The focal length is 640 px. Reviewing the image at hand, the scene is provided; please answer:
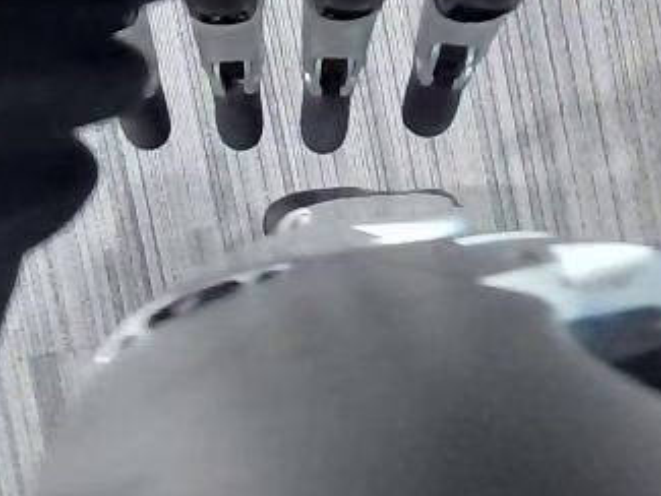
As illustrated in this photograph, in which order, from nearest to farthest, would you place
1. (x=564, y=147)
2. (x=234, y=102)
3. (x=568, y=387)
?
(x=568, y=387), (x=234, y=102), (x=564, y=147)

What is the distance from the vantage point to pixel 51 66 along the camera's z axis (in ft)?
0.18

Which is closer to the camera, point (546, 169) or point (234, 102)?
point (234, 102)

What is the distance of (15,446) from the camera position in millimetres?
646

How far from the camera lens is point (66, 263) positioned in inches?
24.60

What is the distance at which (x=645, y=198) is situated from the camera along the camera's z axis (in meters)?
0.59

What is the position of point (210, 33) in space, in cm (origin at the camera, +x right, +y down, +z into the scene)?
(-2.8, -5.1, 14.6)

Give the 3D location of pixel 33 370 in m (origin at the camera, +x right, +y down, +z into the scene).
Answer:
(-0.303, 0.127, 0.633)

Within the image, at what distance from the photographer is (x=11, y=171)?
59mm

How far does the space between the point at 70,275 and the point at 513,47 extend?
1.537 feet

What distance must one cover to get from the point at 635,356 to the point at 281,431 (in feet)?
0.21

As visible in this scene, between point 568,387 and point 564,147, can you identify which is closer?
point 568,387

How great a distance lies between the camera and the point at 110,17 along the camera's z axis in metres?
0.06

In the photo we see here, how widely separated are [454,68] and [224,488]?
0.12 metres

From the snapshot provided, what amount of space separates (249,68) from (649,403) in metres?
0.12

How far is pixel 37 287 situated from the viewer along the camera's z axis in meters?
0.63

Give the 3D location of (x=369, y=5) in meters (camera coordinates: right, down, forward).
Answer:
(0.007, -0.047, 0.124)

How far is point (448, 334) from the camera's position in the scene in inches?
4.95

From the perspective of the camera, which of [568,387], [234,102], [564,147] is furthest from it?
[564,147]

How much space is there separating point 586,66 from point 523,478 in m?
0.55

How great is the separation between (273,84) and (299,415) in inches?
19.82

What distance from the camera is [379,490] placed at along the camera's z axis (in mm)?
90

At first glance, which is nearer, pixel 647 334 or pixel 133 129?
pixel 647 334
